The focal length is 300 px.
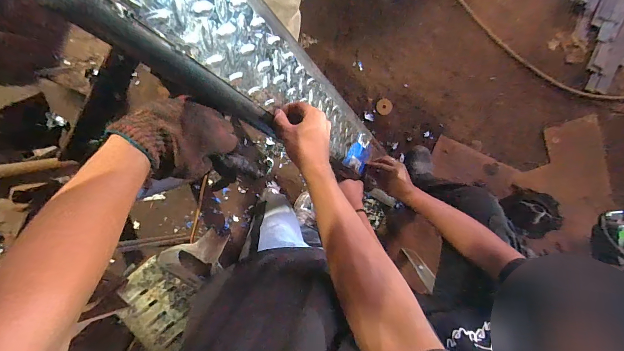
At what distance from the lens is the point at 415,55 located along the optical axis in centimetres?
136.3

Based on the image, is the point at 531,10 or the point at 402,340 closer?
the point at 402,340

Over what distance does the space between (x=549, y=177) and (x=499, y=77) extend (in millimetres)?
487

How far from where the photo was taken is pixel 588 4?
49.67 inches

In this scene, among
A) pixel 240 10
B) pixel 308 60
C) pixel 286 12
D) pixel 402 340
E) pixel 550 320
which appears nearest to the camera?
pixel 402 340

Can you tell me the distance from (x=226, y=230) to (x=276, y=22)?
1017 millimetres

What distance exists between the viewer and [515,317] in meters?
0.652

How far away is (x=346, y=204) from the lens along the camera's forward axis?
37.3cm

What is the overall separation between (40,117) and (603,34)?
1905 millimetres

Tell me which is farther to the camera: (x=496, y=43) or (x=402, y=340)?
(x=496, y=43)

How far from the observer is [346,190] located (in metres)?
0.797

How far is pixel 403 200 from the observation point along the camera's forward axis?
83.3 centimetres

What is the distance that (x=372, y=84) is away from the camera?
4.188ft

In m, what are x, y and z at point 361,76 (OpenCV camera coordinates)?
(0.207, -0.413, 1.271)

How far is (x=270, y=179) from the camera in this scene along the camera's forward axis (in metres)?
1.268

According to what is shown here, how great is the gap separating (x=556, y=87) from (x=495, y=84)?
0.745ft

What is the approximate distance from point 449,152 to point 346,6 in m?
0.751

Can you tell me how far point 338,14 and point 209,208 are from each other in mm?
962

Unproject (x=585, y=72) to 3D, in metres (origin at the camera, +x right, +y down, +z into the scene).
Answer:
(1.218, -0.458, 1.348)

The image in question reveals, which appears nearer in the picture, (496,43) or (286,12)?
(286,12)

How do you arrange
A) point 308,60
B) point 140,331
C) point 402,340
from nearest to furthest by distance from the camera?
point 402,340 < point 308,60 < point 140,331

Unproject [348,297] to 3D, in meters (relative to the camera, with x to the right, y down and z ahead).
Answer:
(0.040, 0.134, 0.333)

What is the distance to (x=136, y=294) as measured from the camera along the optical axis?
1085 millimetres
